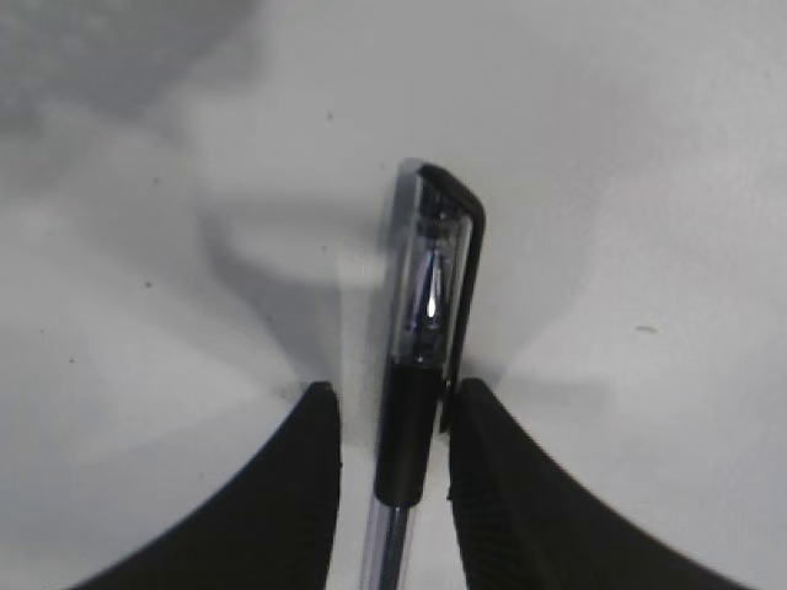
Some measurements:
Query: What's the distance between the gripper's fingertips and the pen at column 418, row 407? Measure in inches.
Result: 0.3 inches
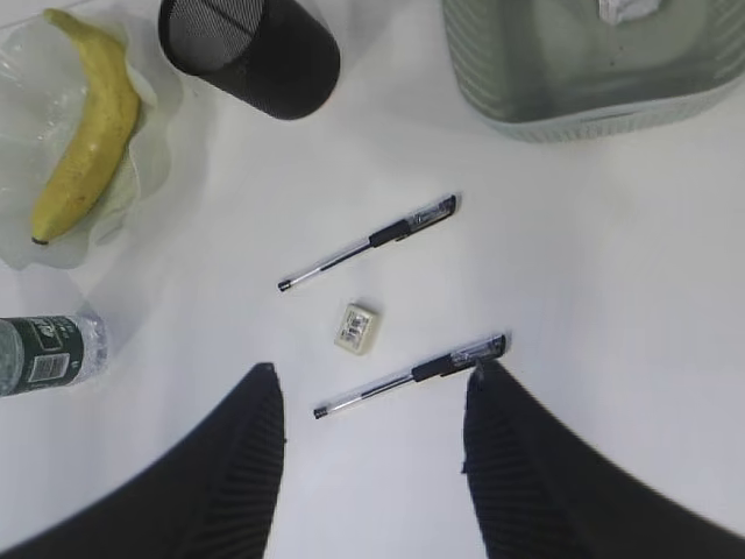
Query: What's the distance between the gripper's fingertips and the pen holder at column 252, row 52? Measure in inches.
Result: 11.1 inches
